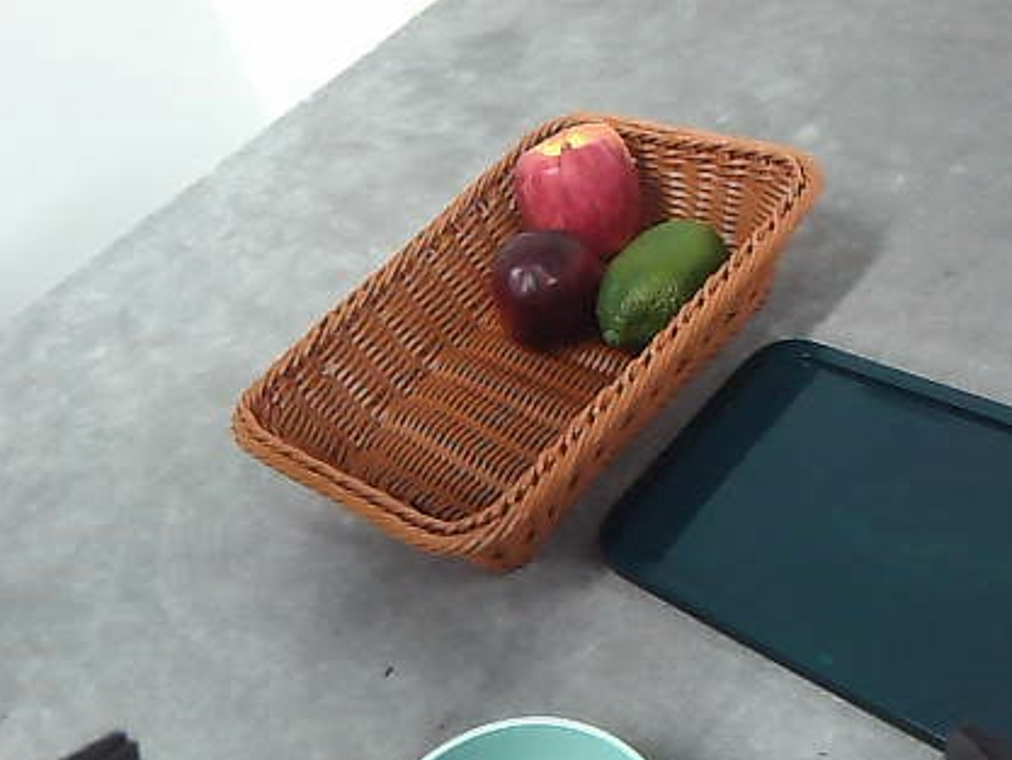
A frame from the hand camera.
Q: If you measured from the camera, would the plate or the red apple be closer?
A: the plate
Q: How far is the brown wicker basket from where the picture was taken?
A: around 604 mm
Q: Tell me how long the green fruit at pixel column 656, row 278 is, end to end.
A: around 76 mm
